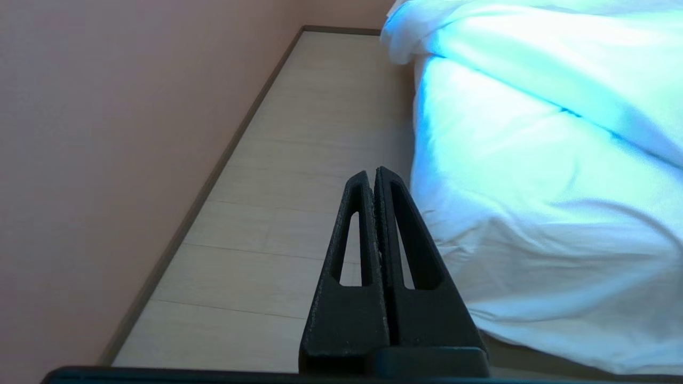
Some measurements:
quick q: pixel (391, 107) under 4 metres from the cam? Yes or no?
yes
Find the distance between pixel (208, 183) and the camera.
1.22 metres
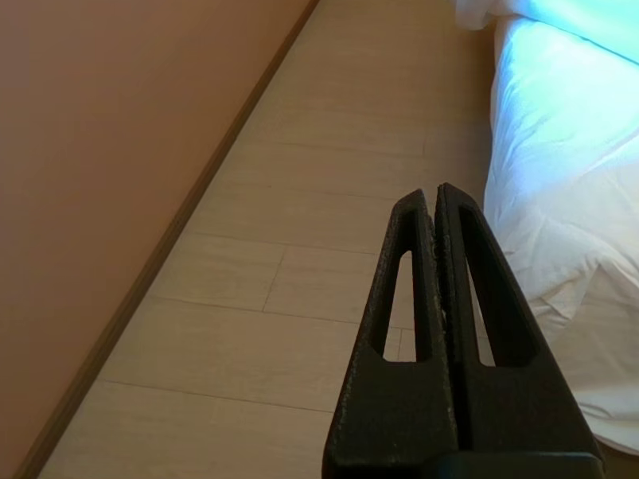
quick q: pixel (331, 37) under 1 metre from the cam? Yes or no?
no
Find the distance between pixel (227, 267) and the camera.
1.17 metres
